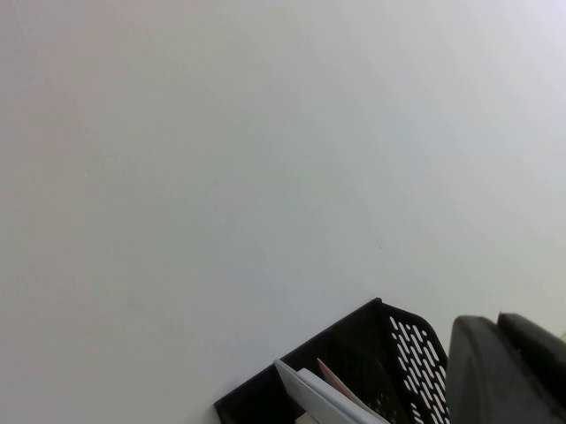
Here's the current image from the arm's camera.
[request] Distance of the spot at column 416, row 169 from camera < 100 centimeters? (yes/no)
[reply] Yes
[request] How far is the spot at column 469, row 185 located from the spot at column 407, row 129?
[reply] 13.9 centimeters
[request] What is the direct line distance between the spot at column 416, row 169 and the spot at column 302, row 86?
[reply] 20.0 centimeters
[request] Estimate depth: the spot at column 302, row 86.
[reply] 59.4 centimeters
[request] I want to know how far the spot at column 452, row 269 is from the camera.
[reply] 75.4 centimeters
